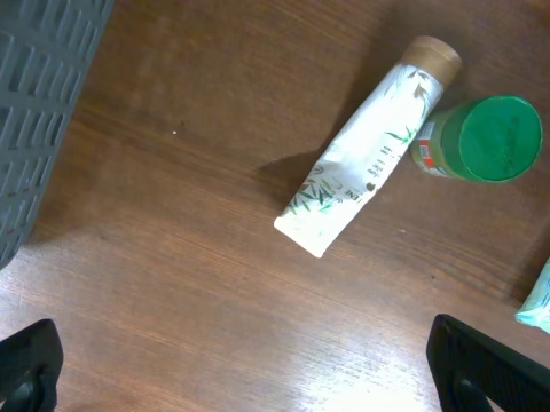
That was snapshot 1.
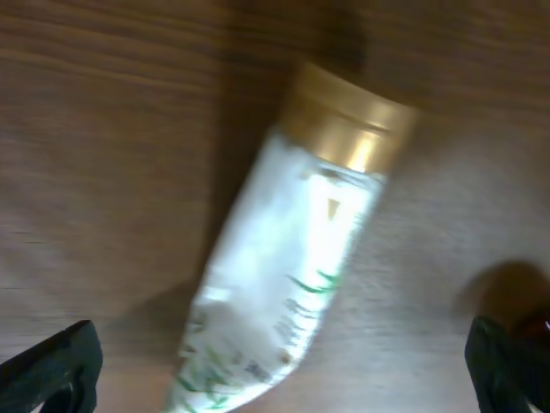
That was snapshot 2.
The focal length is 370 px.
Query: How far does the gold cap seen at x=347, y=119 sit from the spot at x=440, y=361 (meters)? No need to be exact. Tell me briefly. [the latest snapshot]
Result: Around 0.23 metres, point to point.
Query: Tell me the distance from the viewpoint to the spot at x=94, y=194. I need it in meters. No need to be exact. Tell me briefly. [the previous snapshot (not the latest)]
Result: I'd say 0.35 metres.
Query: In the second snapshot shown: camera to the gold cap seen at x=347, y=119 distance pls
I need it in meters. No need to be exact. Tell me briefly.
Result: Depth: 0.12 metres.
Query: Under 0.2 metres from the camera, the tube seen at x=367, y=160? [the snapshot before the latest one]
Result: No.
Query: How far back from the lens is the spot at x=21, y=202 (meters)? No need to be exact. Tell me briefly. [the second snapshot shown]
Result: Maybe 0.17 metres.
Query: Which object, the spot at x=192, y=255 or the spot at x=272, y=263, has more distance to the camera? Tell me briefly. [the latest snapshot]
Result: That would be the spot at x=192, y=255.
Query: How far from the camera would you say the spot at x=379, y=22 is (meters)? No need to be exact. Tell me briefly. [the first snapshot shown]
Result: Maybe 0.35 metres.
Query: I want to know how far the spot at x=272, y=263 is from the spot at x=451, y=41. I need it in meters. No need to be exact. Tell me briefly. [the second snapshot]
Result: Roughly 0.12 metres.
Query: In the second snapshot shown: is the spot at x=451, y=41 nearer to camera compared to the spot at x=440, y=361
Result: Yes.
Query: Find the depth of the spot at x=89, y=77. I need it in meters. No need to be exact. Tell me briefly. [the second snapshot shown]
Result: It's 0.15 metres away.
